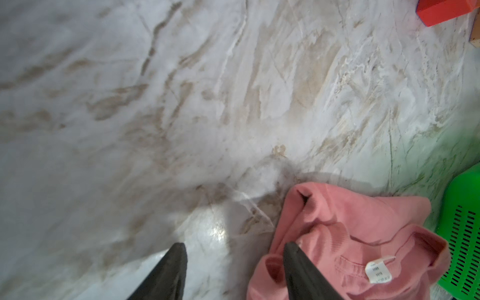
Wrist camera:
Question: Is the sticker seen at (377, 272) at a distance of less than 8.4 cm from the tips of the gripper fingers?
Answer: Nope

